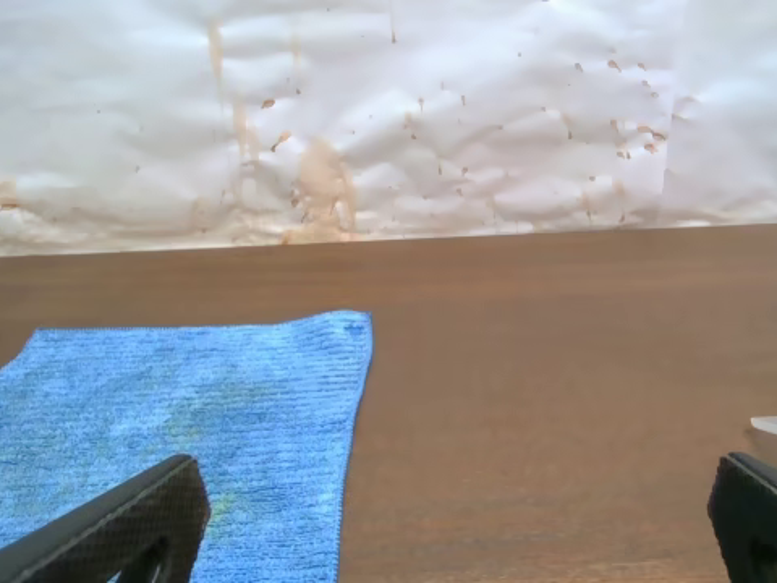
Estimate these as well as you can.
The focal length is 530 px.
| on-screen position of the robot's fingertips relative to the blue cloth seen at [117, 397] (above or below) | Below. |
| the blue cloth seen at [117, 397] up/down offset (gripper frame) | Down 0.17 metres. |
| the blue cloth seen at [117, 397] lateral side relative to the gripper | Left. |
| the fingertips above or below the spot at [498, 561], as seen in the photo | Above. |
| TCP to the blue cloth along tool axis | 0.23 metres. |
